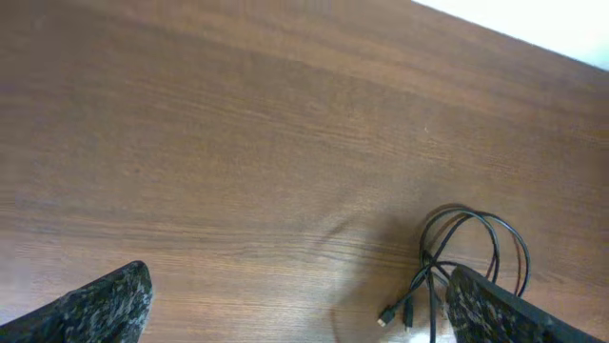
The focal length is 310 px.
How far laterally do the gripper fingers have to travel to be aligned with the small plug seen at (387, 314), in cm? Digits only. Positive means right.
12.3
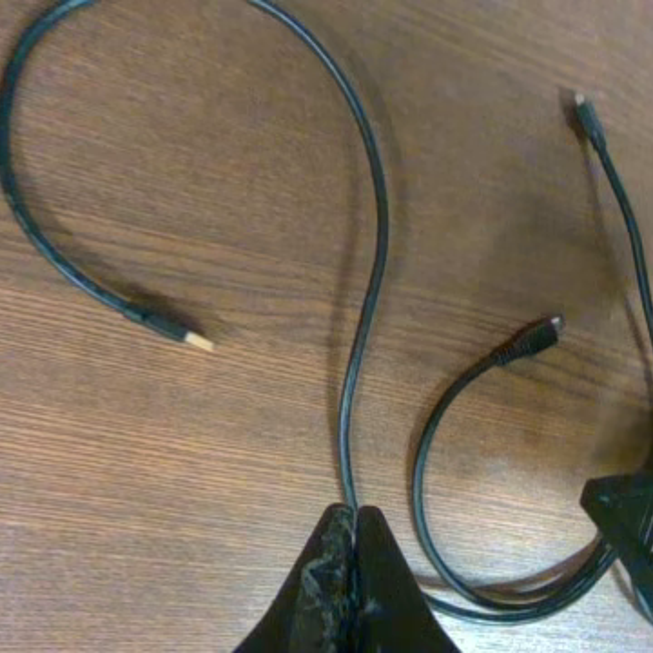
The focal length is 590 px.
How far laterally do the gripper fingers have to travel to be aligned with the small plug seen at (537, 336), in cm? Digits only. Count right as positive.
9.6
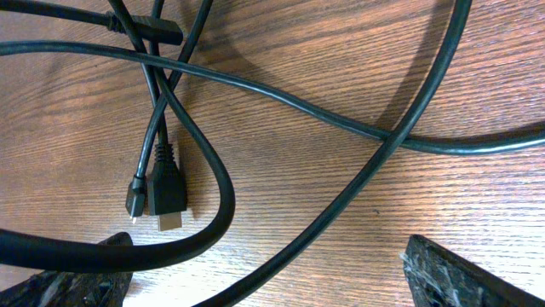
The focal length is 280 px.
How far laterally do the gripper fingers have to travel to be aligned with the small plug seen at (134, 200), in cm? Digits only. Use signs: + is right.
-8.8
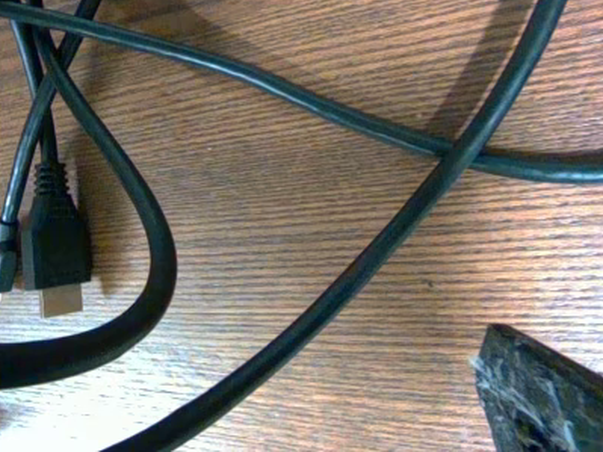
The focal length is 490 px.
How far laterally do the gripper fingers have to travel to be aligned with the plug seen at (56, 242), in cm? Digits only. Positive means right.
-6.2
